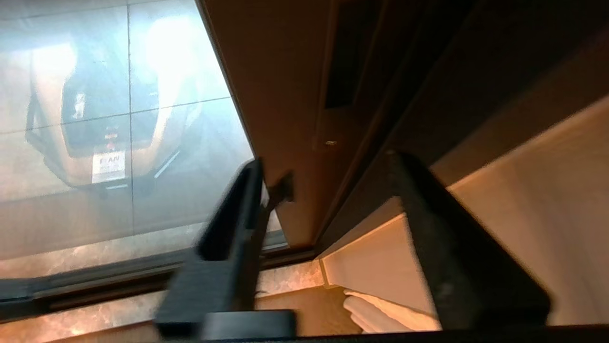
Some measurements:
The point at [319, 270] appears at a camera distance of 112.2 cm.
